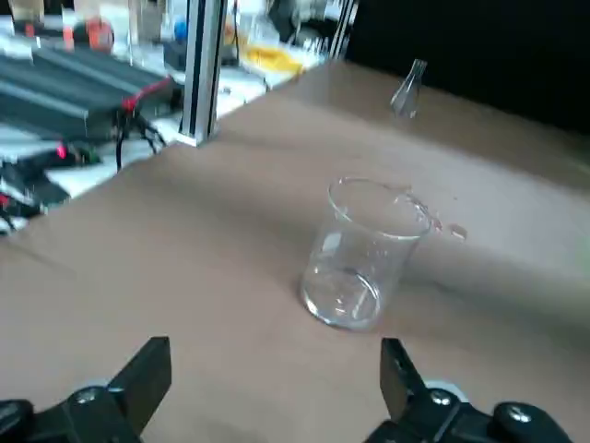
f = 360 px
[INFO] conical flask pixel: (x=407, y=88)
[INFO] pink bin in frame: False
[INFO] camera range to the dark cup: Not in frame
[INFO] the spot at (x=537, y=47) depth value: 53.8 inches
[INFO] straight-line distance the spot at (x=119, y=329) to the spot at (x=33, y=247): 5.2 inches
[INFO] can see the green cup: False
